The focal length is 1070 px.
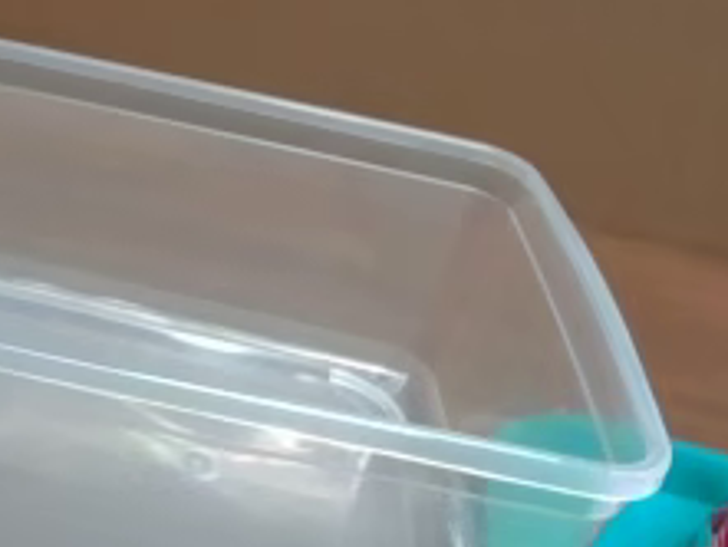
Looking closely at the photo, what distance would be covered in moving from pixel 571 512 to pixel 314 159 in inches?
6.97

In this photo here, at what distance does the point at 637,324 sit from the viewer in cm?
55.2

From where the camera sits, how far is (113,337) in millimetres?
407

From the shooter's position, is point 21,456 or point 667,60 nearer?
point 21,456

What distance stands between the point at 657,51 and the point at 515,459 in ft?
1.324

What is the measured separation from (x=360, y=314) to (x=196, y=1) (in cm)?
24.2

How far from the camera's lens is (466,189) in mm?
393

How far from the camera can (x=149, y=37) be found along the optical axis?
58.9 centimetres

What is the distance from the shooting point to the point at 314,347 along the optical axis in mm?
435

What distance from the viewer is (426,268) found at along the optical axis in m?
0.412

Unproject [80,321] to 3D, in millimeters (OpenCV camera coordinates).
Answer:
(-111, 19, 409)

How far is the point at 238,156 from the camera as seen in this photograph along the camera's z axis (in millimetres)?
386

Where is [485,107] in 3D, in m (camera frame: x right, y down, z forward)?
(0.063, -0.091, 0.610)

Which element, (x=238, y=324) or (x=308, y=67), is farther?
(x=308, y=67)

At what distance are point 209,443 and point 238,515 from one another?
0.074ft

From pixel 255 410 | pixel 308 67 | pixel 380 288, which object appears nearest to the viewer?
pixel 255 410

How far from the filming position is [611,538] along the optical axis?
15.63 inches

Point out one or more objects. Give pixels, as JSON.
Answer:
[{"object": "tub", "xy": [21, 311]}]
